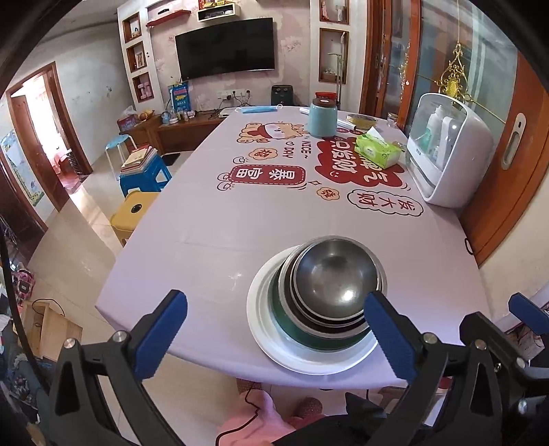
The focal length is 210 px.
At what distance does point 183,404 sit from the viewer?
0.685m

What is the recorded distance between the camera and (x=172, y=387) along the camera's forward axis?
73.5 centimetres

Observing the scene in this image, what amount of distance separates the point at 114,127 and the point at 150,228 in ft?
11.526

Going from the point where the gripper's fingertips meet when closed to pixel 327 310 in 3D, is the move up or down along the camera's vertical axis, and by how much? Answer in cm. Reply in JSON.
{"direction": "down", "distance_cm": 6.0}

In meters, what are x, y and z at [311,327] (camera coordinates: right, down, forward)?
(0.046, 0.117, 0.240)

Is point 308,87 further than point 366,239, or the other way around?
point 308,87

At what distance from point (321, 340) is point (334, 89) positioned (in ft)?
7.157

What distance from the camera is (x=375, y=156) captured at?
1.849ft

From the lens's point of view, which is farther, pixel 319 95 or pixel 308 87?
pixel 308 87

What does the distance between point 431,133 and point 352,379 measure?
25.15 inches

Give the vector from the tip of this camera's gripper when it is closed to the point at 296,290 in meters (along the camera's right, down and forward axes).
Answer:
(0.029, 0.037, 0.126)

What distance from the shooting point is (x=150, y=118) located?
189.0 cm

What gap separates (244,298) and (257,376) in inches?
5.16

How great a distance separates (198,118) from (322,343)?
2.363 m

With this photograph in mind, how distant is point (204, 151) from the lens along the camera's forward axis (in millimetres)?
666

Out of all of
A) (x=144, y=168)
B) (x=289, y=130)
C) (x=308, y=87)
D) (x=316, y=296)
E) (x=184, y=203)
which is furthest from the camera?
(x=308, y=87)

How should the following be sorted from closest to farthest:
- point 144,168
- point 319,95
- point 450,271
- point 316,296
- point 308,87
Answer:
point 316,296 < point 450,271 < point 144,168 < point 319,95 < point 308,87

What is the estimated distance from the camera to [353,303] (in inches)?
9.46

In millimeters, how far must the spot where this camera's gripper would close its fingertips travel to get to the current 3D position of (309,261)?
148

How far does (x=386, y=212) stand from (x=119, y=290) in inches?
24.40

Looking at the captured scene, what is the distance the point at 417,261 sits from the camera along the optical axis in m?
0.359

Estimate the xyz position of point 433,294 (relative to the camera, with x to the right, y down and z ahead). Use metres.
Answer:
(0.308, 0.119, 0.309)

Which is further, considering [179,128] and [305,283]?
[179,128]

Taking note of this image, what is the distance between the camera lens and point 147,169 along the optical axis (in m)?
1.130

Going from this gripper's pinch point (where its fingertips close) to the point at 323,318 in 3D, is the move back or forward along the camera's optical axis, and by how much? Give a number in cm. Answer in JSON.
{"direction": "forward", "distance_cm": 10.1}

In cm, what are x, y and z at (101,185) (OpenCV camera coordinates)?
(-223.5, -61.2, 201.7)

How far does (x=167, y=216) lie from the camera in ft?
1.532
